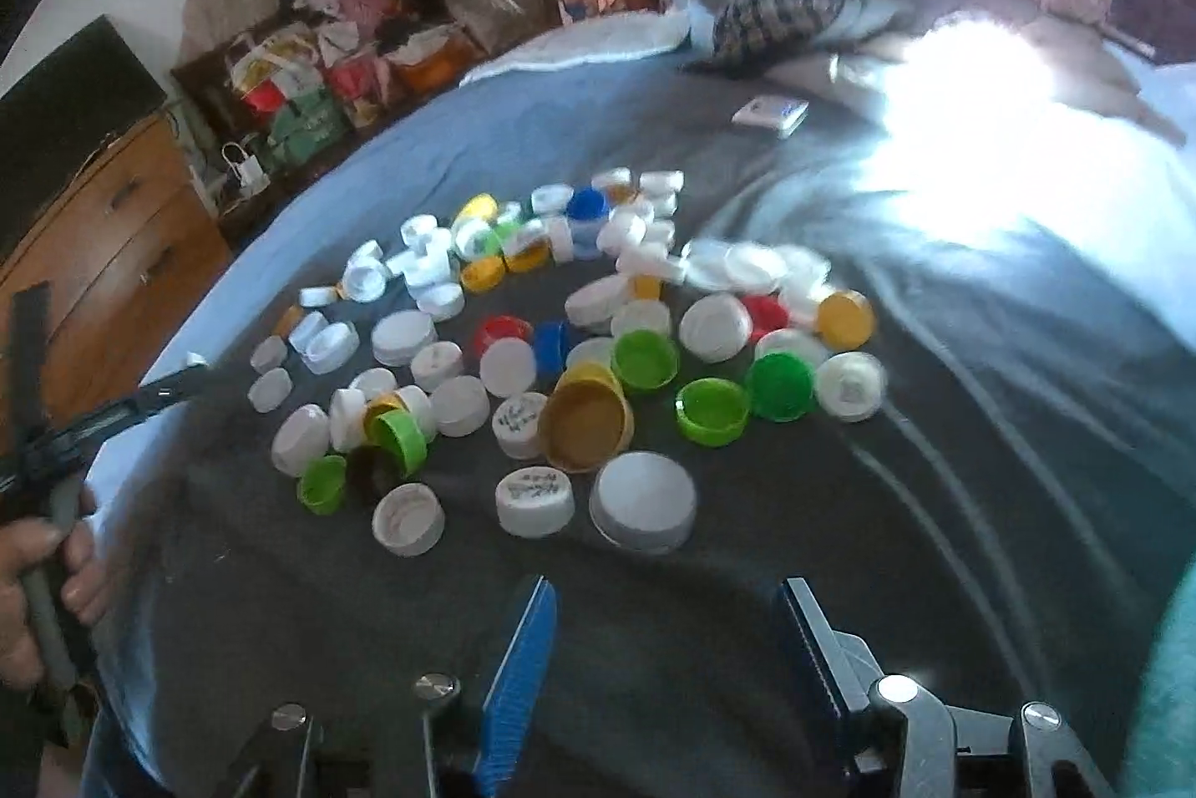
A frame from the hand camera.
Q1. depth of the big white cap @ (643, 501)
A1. Roughly 18.8 centimetres

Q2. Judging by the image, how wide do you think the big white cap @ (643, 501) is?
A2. Roughly 4.0 centimetres

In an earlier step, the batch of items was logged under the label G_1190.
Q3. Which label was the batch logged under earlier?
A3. G_1190

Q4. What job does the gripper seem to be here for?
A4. Picking up or sorting plastic caps

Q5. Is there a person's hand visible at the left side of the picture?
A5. Yes, a hand is visible at the left edge.

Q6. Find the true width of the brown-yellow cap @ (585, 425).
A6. Roughly 4.0 centimetres

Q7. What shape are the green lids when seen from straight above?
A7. Round

